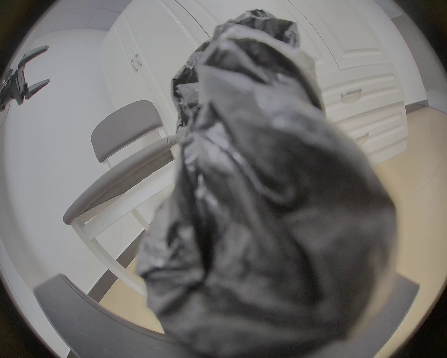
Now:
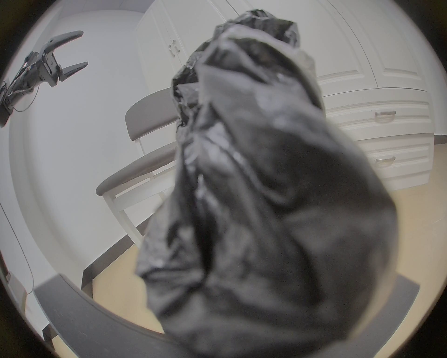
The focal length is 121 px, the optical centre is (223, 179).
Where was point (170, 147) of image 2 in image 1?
[132, 159]
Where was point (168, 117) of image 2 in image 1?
[135, 132]
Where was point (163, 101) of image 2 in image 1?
[128, 117]
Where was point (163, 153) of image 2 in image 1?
[126, 167]
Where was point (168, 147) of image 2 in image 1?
[130, 159]
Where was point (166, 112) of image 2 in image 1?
[132, 127]
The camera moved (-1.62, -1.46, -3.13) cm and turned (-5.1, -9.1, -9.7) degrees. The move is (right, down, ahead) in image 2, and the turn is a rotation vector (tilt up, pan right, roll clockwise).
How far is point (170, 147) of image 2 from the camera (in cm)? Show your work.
In image 1: (132, 159)
Lens distortion: too large to triangulate
Depth ≈ 25.7 cm
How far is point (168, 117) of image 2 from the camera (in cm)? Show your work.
In image 1: (135, 132)
Lens distortion: too large to triangulate
Depth ≈ 54.6 cm
